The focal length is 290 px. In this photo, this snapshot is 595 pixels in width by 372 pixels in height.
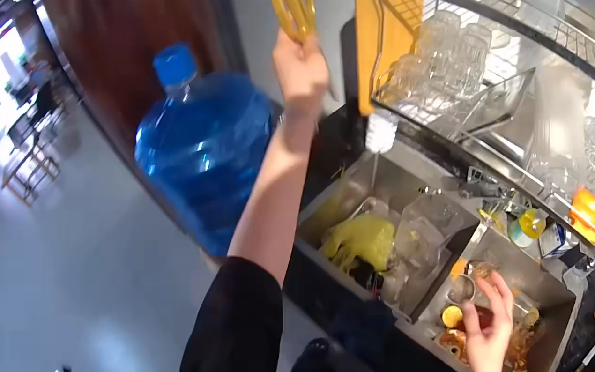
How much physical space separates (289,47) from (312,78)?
0.047 m

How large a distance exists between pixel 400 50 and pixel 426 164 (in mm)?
367

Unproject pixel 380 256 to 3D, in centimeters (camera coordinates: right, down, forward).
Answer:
(24.9, 20.9, 81.9)

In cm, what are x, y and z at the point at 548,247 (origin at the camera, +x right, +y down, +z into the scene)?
(68.2, 15.2, 54.9)

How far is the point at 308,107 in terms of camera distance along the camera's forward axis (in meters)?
0.291

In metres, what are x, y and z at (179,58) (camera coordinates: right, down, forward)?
(-0.181, -0.195, 0.380)

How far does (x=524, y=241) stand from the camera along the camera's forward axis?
569 millimetres

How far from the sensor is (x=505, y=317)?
0.263 m

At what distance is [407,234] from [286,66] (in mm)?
722

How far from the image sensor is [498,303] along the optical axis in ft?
0.918

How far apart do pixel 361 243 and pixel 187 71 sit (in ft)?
2.229

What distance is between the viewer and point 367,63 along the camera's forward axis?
542 millimetres

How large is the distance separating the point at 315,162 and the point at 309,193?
3.60 inches

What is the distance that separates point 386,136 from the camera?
2.554 feet

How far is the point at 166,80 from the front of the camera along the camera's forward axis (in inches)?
15.59

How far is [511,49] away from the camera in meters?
0.481

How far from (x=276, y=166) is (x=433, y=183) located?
0.621 m

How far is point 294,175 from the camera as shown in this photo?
0.313 metres
